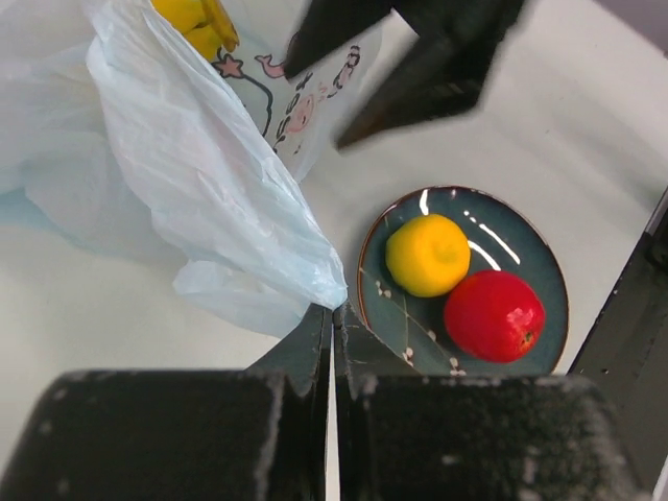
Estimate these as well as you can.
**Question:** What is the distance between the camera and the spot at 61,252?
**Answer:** 34.5 centimeters.

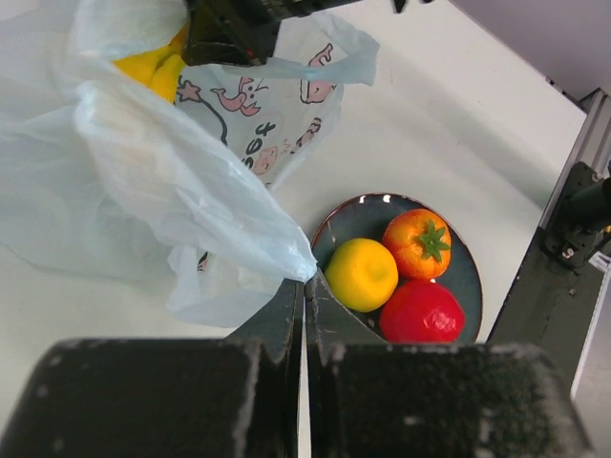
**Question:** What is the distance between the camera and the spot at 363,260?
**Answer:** 36.8 centimeters.

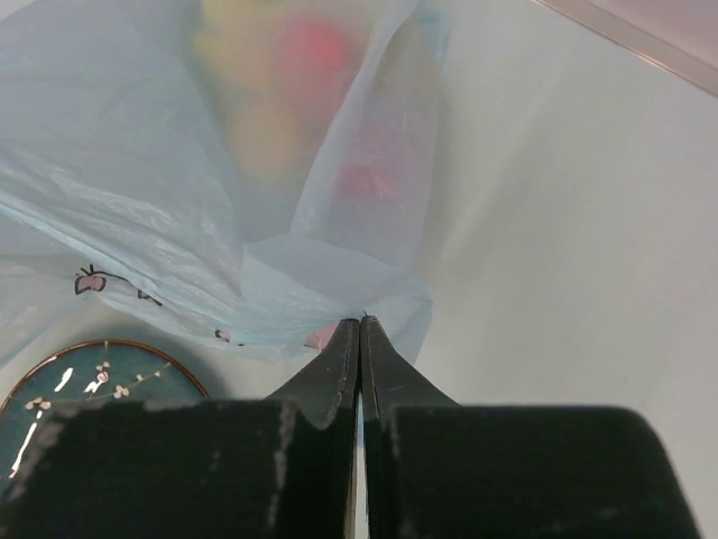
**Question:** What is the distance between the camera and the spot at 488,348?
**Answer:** 40.0 centimeters.

